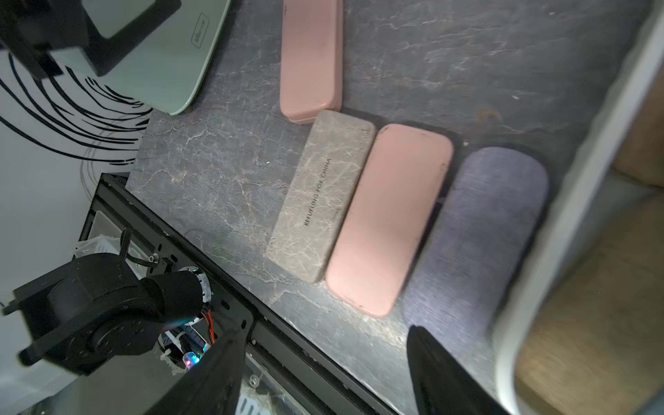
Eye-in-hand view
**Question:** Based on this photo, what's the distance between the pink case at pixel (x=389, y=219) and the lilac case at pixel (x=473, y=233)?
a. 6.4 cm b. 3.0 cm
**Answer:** a

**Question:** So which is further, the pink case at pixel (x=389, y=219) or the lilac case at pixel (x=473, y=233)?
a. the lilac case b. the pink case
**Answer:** b

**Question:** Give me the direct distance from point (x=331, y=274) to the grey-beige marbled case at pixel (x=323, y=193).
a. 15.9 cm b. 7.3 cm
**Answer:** b

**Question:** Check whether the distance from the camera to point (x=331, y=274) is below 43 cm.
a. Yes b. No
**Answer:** a

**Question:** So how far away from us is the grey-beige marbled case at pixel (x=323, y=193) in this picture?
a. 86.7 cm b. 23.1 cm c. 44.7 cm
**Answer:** b

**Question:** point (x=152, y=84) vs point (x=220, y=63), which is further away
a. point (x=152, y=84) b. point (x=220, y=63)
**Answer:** b

